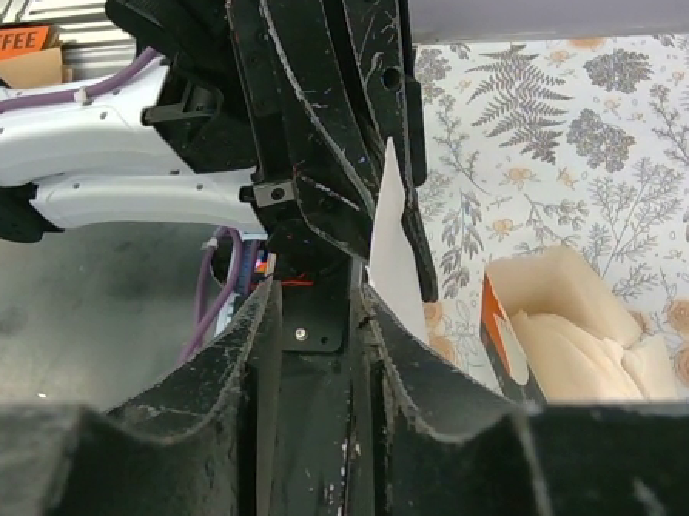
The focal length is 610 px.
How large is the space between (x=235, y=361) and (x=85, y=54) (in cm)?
76.7

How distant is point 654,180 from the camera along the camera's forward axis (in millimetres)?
541

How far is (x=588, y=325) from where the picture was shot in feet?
1.325

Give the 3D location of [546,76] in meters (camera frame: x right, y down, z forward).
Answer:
(0.206, -0.186, 0.613)

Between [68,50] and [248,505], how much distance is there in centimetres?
80.6

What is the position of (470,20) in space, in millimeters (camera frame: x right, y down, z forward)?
(148, -277, 695)

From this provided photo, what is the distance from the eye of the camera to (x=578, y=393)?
383 millimetres

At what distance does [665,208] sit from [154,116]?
430 mm

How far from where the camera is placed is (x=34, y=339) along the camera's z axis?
0.570m

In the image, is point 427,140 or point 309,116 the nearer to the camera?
point 309,116

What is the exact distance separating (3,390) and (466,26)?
0.625 meters

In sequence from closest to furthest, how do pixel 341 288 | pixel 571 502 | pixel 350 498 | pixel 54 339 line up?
1. pixel 571 502
2. pixel 350 498
3. pixel 341 288
4. pixel 54 339

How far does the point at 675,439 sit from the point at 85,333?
595 mm

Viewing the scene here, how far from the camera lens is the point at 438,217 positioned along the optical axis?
56.1 centimetres

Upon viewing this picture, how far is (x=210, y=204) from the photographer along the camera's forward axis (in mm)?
436

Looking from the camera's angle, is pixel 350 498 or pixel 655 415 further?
pixel 350 498

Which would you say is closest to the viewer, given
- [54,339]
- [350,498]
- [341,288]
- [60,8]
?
[350,498]

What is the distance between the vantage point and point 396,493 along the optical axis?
0.072 meters

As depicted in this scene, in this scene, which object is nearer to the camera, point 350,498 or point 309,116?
point 309,116

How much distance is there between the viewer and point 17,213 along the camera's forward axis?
1.443 ft

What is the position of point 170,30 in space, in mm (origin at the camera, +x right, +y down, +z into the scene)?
(-85, -111, 286)

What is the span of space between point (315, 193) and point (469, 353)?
0.963ft

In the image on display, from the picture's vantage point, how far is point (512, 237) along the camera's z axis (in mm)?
539
